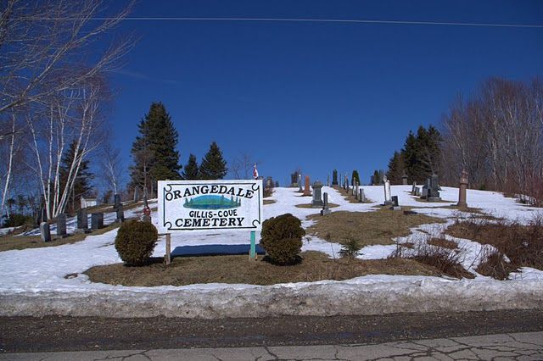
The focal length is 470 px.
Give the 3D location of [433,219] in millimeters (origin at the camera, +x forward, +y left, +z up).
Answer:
(15820, -5495, -1306)

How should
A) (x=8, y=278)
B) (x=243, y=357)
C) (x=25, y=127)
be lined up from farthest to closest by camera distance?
(x=25, y=127)
(x=8, y=278)
(x=243, y=357)

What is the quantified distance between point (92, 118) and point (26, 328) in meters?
28.1

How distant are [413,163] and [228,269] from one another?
2815 inches

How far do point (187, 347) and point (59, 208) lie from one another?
31198 mm

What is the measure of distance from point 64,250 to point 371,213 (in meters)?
10.8

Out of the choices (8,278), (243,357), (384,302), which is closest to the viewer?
(243,357)

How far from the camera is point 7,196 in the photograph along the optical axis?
114 ft

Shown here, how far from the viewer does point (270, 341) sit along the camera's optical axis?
5414mm

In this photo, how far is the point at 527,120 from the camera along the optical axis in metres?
46.9

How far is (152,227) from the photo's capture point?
10.4 metres

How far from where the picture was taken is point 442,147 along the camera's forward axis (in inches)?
2438

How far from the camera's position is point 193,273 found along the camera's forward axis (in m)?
9.80

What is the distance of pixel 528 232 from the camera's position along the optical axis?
38.9ft

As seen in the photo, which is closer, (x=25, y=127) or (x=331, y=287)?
(x=331, y=287)

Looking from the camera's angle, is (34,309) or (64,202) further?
(64,202)

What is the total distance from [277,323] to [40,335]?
9.75ft

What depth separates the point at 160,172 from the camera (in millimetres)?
57594

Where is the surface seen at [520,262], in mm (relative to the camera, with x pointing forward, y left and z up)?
(10742, -5719, -1880)

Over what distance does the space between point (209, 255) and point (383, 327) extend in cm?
652

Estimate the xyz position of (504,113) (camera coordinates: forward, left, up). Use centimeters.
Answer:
(4872, -2426, 694)

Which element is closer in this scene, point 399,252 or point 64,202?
point 399,252

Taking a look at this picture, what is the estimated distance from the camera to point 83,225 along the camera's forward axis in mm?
19828
